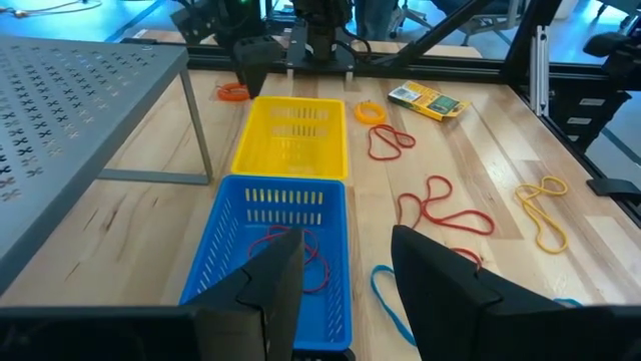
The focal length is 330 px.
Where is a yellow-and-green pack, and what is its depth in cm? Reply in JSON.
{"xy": [413, 95], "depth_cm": 53.6}
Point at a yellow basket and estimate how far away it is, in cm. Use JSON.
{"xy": [292, 145], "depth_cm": 43.8}
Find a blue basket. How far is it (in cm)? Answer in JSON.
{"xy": [258, 202], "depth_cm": 31.8}
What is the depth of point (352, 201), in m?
0.37
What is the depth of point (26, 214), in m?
0.14
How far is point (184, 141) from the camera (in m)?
0.43
